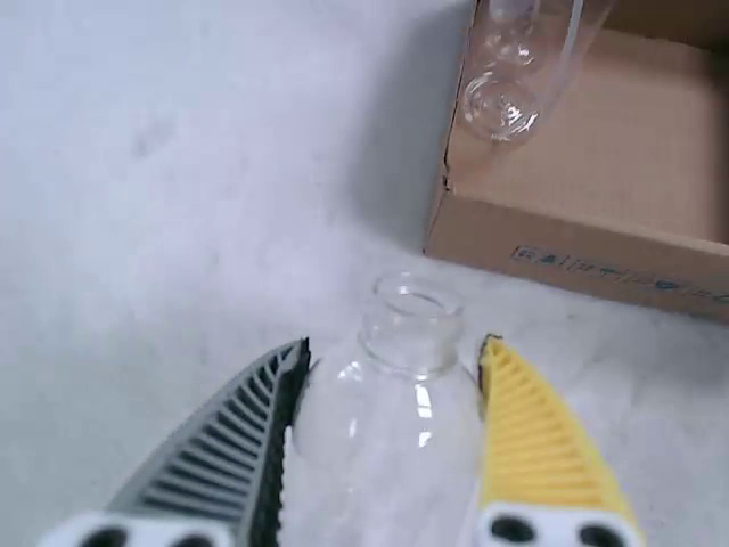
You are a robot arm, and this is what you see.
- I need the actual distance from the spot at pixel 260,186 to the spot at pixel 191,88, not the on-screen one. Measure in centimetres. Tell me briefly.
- Somewhere around 7 cm.
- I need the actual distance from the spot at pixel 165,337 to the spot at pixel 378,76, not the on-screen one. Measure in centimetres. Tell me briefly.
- Somewhere around 16 cm.
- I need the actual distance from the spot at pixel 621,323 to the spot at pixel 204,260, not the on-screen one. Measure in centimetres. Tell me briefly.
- Somewhere around 17 cm.
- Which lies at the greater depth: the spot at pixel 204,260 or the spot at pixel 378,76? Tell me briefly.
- Probably the spot at pixel 378,76.
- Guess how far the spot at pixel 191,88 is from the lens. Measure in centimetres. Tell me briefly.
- Around 25 cm.
